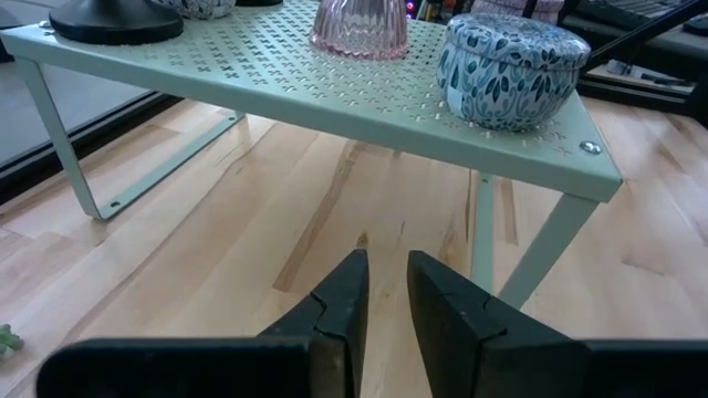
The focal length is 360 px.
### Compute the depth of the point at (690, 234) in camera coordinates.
Looks like 29.7 centimeters.

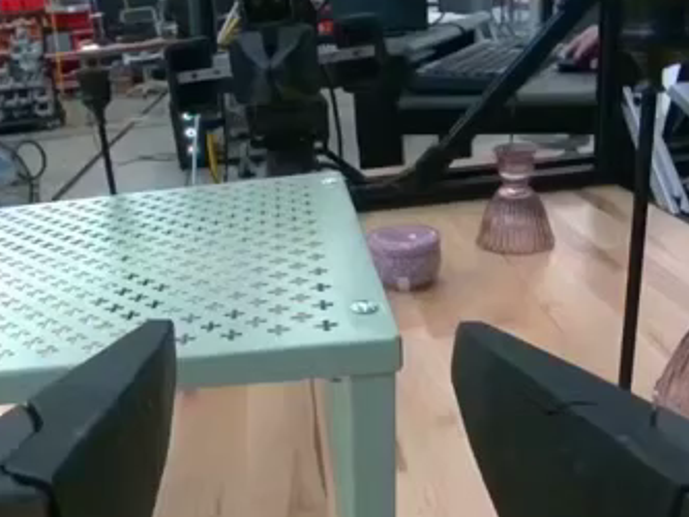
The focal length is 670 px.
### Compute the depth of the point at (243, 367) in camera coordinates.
Looks like 17.7 centimeters.

